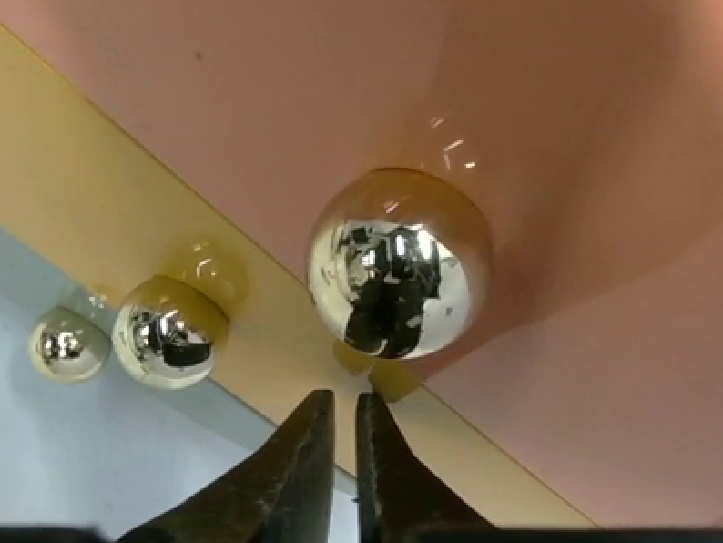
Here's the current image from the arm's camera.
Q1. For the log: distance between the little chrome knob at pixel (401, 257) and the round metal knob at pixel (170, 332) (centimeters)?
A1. 6.0 cm or so.

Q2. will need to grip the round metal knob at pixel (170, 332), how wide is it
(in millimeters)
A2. It measures about 22 mm.

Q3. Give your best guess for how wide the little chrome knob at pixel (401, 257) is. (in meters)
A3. Somewhere near 0.029 m.

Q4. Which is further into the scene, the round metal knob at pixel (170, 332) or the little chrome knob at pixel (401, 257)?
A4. That's the round metal knob.

